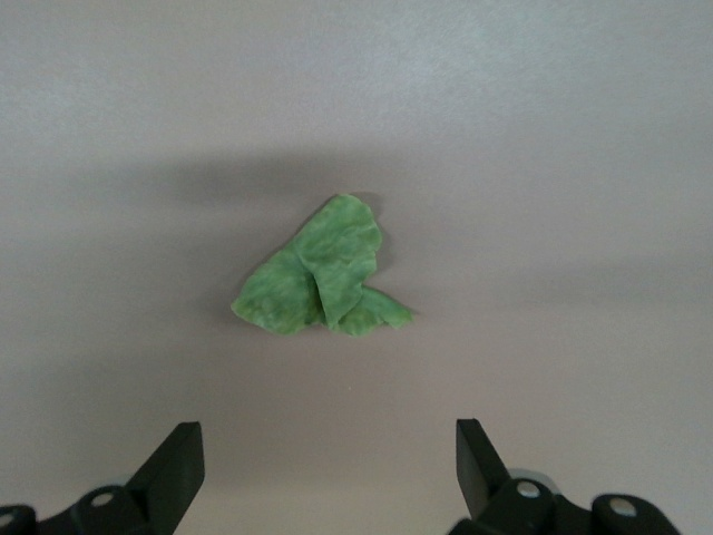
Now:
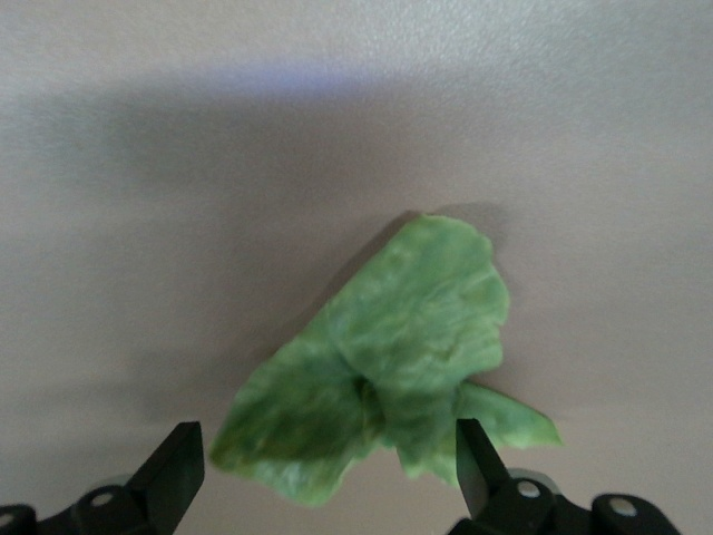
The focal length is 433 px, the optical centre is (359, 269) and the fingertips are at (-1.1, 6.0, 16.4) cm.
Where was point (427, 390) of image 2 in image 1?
[338, 278]
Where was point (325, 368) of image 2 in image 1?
[292, 265]
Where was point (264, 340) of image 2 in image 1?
[264, 255]
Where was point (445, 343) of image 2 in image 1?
[348, 256]
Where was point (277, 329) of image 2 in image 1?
[271, 248]
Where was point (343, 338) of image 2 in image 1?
[301, 250]
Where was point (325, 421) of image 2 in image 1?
[290, 294]
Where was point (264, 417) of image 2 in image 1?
[262, 287]
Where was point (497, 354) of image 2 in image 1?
[373, 264]
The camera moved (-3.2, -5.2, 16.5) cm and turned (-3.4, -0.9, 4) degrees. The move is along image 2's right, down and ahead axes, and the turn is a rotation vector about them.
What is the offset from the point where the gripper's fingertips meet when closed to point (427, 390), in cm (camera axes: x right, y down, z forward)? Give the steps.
Same point in image 1: (338, 278)
Lens distortion: small
With the camera's turn undone = (338, 278) rotated by (3.4, 0.9, -4) degrees = (345, 254)
Disparity in y = 254 - 390 = -136 px
Pixels from centre = 254 - 269 = -15 px
Depth = (focal length × move down - pixels from centre × move ahead) / disparity = (433 × (-5.2) - (-15) × 16.5) / (-136) = (-2251.6 - (-247.5)) / (-136) = -2004.1 / (-136) = 14.7 cm
Right of the camera = (x - centre x) × depth / focal length = (427 - 359) × 14.7 / 433 = 2.3 cm
Down from the camera = (y - centre y) × depth / focal length = (390 - 269) × 14.7 / 433 = 4.1 cm
Offset = (right, down, depth) - fingertips = (2.3, 4.1, 14.7) - (-1.1, 6.0, 16.4) = (3.4, -1.9, -1.7) cm
Between the fingers? no
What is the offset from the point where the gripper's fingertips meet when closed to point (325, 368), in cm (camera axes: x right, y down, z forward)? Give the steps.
Same point in image 1: (292, 265)
Lens distortion: small
With the camera's turn undone = (292, 265) rotated by (3.4, 0.9, -4) degrees = (298, 244)
Disparity in y = 244 - 368 = -124 px
Pixels from centre = 244 - 269 = -25 px
Depth = (focal length × move down - pixels from centre × move ahead) / disparity = (433 × (-5.2) - (-25) × 16.5) / (-124) = (-2251.6 - (-412.5)) / (-124) = -1839.1 / (-124) = 14.8 cm
Right of the camera = (x - centre x) × depth / focal length = (325 - 359) × 14.8 / 433 = -1.2 cm
Down from the camera = (y - centre y) × depth / focal length = (368 - 269) × 14.8 / 433 = 3.4 cm
Offset = (right, down, depth) - fingertips = (-1.2, 3.4, 14.8) - (-1.1, 6.0, 16.4) = (-0.1, -2.6, -1.6) cm
Between the fingers? no
